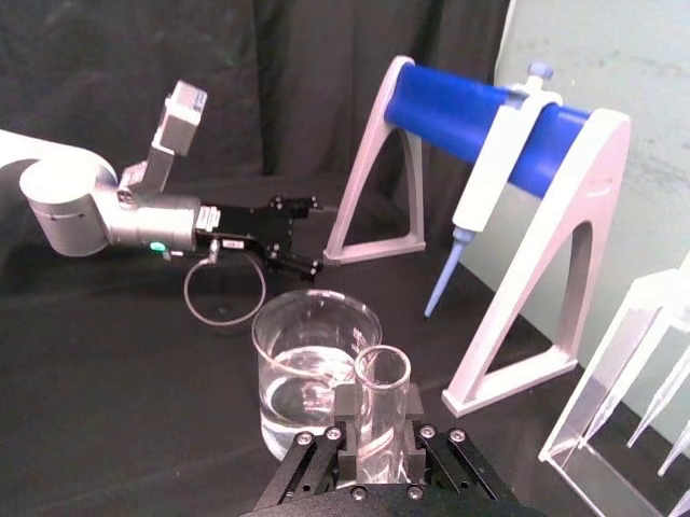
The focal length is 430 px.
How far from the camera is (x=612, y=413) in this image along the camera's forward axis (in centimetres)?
42.3

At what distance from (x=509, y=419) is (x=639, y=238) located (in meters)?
0.469

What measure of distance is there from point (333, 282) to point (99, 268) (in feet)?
1.000

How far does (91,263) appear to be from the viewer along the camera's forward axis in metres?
0.554

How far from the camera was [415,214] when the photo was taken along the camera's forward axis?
2.091 ft

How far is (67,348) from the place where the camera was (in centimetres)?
42.9

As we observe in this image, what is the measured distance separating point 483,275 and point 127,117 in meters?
0.837

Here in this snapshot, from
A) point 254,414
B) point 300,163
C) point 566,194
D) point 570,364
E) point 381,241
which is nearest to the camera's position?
point 566,194

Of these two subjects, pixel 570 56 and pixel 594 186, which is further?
pixel 570 56

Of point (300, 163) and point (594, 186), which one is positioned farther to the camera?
point (300, 163)

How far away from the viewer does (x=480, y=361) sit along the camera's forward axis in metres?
0.375

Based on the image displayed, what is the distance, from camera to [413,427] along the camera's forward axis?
0.464 feet

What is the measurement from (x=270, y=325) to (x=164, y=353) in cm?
17.1

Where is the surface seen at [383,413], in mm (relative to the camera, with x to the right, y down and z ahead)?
(12, 48, 133)

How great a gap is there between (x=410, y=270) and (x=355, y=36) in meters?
0.480

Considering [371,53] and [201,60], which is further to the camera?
[371,53]

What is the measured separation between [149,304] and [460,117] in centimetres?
40.2

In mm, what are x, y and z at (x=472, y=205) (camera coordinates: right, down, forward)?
(108, -46, 358)

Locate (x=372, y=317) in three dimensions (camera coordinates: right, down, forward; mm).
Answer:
(22, 44, 328)

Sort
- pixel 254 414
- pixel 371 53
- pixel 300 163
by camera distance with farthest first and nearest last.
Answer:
pixel 300 163 → pixel 371 53 → pixel 254 414

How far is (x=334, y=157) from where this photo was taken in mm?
928

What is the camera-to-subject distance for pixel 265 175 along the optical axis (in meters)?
0.894

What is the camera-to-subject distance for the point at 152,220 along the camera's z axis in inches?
15.96
